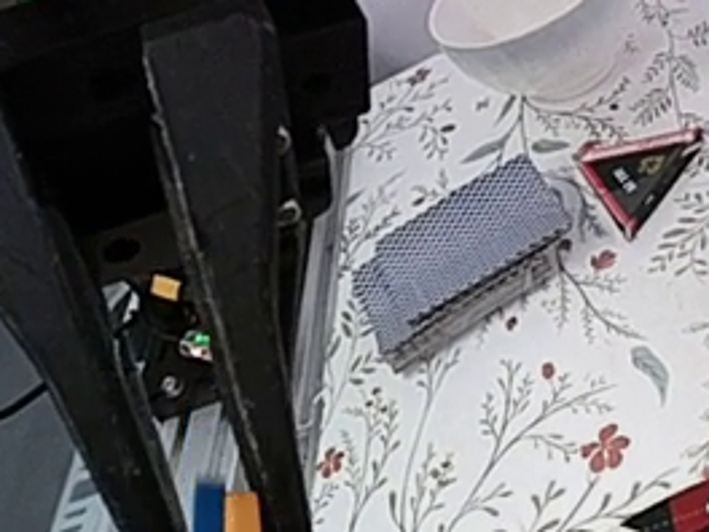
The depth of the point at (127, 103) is 5.7 in.
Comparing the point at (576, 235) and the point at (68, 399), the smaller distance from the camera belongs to the point at (68, 399).
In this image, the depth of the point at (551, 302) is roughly 15.5 in.
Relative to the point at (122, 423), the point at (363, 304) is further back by 12.5 in.
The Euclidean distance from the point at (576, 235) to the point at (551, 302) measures 1.5 in.
